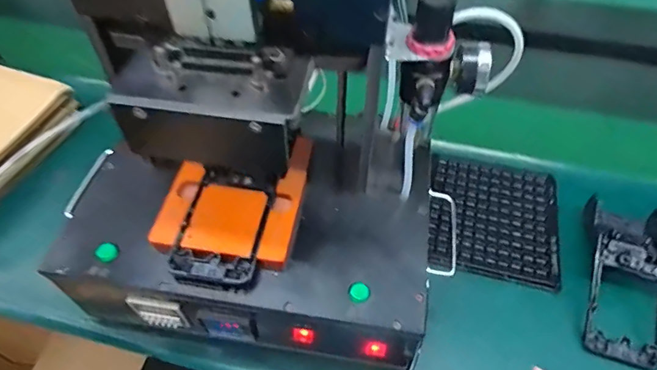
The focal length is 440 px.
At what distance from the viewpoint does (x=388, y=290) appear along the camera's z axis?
364 mm

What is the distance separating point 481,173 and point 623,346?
0.241m

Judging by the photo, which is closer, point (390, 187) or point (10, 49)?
point (390, 187)

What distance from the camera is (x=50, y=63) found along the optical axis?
2.748 ft

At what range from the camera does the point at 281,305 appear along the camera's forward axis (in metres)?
0.358

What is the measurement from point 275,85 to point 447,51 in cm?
13.1

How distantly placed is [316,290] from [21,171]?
447 millimetres

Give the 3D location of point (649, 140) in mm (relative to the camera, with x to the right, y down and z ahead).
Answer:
(486, -67, 667)

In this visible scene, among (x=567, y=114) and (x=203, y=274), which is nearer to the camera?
(x=203, y=274)

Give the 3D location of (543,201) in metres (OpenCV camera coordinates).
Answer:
(0.267, 0.020, 0.548)

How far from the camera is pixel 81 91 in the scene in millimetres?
639

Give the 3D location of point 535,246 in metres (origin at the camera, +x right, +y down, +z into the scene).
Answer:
(0.239, 0.071, 0.510)

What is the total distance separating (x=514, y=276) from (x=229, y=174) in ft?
1.082

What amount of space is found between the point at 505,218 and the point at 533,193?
0.182ft

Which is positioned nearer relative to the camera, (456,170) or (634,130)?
(456,170)

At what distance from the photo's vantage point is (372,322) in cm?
34.8

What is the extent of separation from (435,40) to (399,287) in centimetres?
19.6

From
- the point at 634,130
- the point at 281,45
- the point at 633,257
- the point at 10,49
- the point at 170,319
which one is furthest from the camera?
the point at 10,49

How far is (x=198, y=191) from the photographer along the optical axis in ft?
1.332

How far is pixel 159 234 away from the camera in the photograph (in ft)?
1.238

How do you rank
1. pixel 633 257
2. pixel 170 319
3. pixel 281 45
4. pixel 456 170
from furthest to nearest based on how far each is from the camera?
pixel 456 170 → pixel 633 257 → pixel 170 319 → pixel 281 45

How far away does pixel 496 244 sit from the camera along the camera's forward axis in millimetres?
512

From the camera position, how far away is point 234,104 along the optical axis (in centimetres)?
29.2
